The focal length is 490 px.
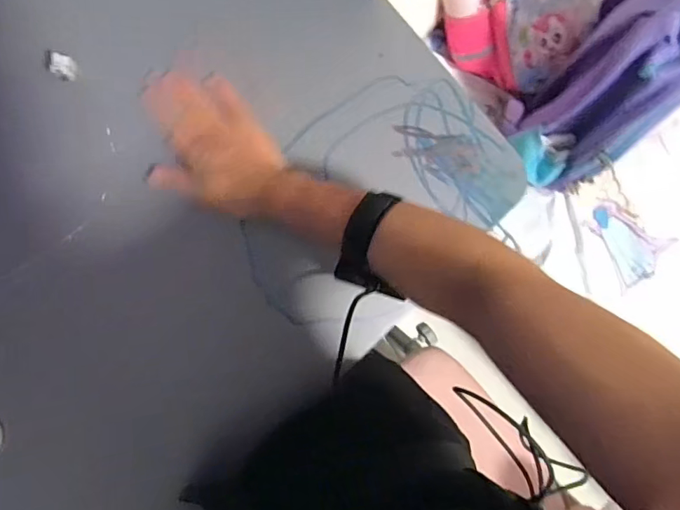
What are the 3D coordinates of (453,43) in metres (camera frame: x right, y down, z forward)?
(0.172, -0.326, 0.739)

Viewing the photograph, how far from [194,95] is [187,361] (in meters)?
0.259

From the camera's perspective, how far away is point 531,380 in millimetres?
291

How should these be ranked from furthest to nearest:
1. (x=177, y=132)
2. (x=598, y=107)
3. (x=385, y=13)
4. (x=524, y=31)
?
(x=524, y=31) → (x=598, y=107) → (x=385, y=13) → (x=177, y=132)

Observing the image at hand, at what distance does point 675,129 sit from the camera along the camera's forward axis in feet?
2.749

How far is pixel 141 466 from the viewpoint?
47.4 centimetres

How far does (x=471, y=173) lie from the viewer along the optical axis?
1.719ft

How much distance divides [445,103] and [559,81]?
11.77 inches

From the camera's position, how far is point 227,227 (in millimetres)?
482

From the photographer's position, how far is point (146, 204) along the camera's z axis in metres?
0.469

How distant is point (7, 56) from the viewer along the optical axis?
0.433 m

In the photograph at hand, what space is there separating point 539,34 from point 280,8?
42.8 centimetres

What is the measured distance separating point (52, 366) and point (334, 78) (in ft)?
1.291

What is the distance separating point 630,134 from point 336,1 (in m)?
0.393

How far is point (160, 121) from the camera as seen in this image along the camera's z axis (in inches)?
18.15

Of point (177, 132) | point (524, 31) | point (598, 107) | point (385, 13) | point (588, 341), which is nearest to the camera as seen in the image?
point (588, 341)

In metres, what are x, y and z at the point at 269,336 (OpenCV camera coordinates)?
(-0.071, 0.079, 0.491)

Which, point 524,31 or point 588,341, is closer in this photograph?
point 588,341

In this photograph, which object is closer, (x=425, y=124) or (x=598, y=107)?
(x=425, y=124)

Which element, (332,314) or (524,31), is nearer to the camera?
(332,314)

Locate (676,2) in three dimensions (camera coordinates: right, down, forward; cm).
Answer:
(34.0, -25.7, 49.4)

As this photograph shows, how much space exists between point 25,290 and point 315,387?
11.34 inches

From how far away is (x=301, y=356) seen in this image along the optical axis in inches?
19.22
